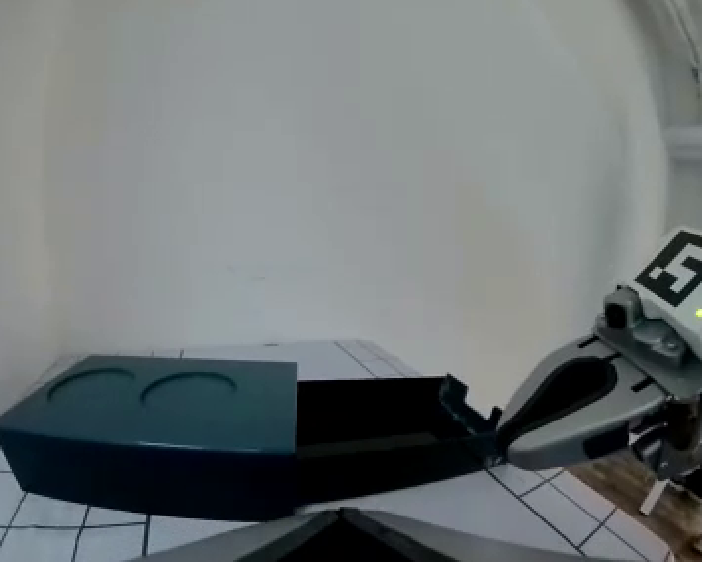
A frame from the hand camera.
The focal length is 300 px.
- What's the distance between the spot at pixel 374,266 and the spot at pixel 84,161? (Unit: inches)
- 22.1 in
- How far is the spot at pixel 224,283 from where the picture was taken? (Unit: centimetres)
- 51.0 cm
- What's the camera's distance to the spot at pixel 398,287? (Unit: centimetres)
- 66.4 cm
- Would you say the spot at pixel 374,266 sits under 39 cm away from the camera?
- no
